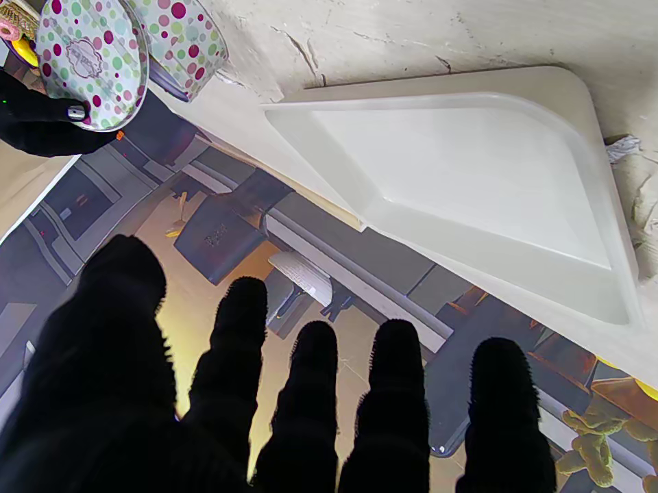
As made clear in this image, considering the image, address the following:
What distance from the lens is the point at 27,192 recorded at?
83.32 inches

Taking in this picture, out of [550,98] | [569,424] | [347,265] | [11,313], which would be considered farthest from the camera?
[11,313]

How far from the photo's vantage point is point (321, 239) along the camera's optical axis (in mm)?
674

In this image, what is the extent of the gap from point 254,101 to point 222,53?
0.392 feet

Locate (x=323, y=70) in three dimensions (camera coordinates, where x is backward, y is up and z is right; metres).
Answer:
(-0.328, 0.152, -0.006)

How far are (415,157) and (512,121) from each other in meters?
0.12

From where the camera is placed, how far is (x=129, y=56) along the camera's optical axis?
34.5 cm

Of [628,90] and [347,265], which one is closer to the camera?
[628,90]

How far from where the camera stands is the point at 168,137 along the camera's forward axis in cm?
95.8

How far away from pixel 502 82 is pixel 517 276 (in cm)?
20.7

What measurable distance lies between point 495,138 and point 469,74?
2.41 inches

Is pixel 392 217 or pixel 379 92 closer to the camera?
pixel 379 92

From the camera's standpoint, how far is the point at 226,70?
48.0 centimetres

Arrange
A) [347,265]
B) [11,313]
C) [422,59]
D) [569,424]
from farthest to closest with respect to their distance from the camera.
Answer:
[11,313], [347,265], [569,424], [422,59]

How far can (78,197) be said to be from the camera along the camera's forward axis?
0.97m

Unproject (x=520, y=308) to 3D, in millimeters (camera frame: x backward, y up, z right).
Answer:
(-530, -83, 253)

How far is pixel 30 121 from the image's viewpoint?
362 millimetres

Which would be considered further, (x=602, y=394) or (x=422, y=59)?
(x=602, y=394)

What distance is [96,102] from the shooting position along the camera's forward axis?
37.8 centimetres

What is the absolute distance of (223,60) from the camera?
1.384 feet

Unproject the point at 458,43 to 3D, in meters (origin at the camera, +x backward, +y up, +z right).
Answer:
(-0.212, 0.109, 0.068)

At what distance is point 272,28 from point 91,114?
8.79 inches

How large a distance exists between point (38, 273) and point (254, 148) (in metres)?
0.68
